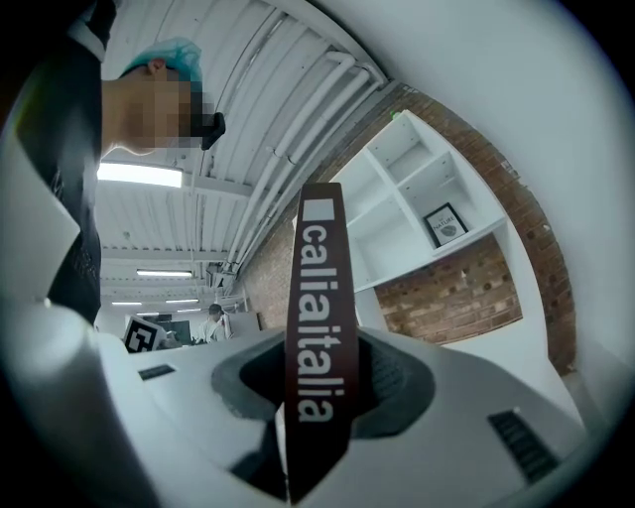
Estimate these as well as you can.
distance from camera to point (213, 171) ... 4.5 feet
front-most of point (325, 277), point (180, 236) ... point (325, 277)
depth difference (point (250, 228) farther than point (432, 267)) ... 4.2 feet
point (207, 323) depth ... 4.7 feet
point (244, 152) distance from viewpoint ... 4.4 feet
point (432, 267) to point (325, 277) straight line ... 2.8 feet
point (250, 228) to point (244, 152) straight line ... 3.3 feet
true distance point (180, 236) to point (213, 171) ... 4.9 feet
